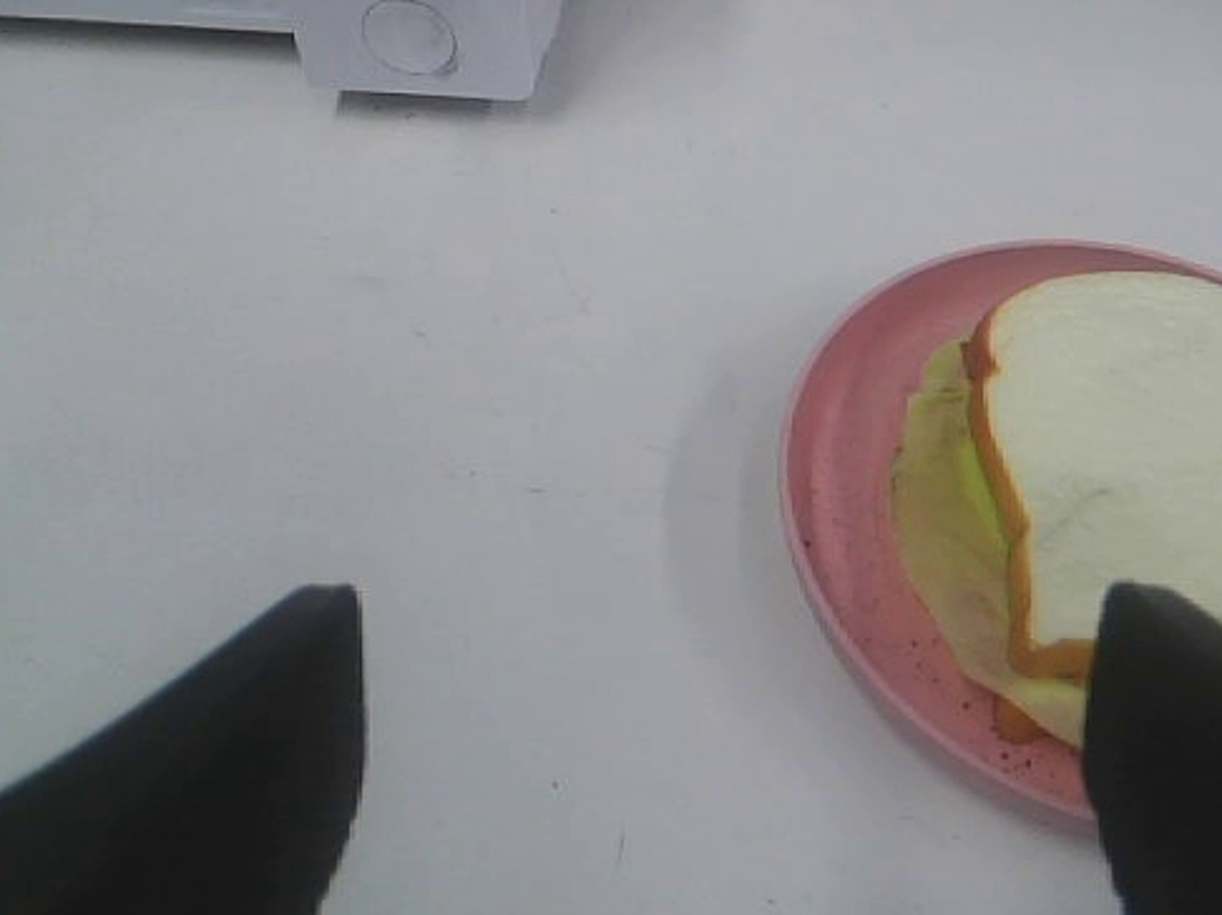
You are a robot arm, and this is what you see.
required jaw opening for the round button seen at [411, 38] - 3.6 cm
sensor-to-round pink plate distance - 42.1 cm
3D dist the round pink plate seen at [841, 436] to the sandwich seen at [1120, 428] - 9.3 cm
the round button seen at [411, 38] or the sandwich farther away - the round button
